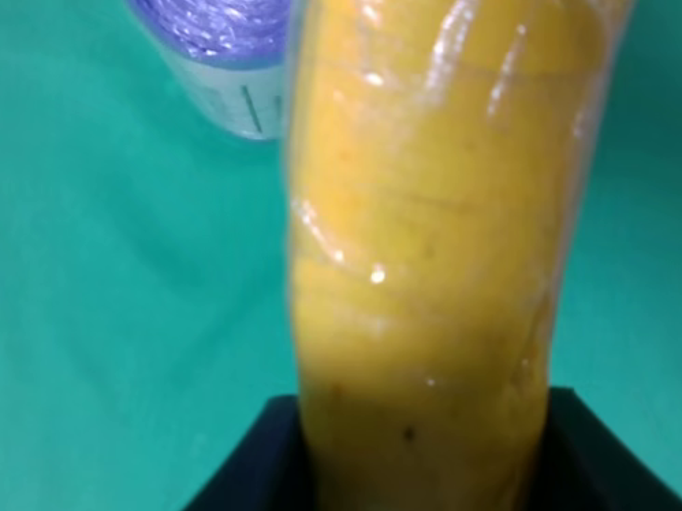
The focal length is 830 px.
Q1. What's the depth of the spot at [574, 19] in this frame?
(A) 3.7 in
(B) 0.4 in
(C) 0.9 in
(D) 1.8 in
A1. A

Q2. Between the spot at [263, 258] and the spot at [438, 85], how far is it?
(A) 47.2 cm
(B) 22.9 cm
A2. B

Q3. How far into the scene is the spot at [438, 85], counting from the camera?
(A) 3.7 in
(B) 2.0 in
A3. A

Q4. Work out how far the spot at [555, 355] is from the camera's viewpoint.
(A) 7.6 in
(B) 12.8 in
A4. B

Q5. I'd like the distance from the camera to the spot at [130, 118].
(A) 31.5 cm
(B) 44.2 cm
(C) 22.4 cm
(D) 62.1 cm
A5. A

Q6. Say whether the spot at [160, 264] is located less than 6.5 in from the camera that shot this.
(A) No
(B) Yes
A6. A

